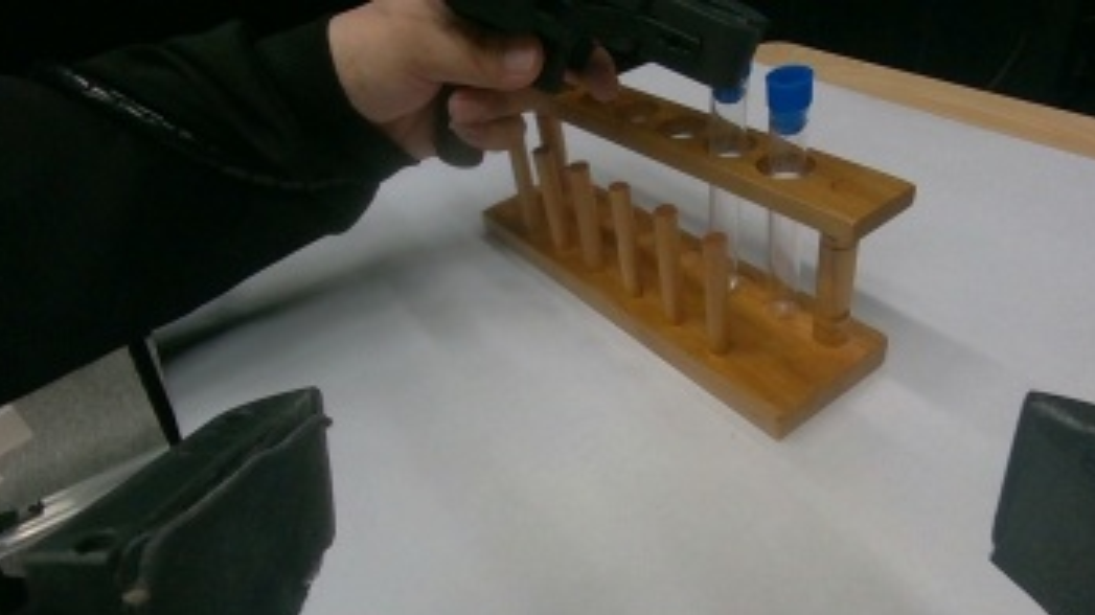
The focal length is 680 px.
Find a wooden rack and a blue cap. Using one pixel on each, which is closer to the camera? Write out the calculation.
Wooden rack: pixel (776, 365), depth ≈ 28.5 cm
Blue cap: pixel (789, 80), depth ≈ 23.5 cm
Depths: 23.5 < 28.5
Answer: blue cap
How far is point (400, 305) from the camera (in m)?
0.38
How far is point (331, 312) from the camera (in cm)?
38.8
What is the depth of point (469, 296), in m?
0.38
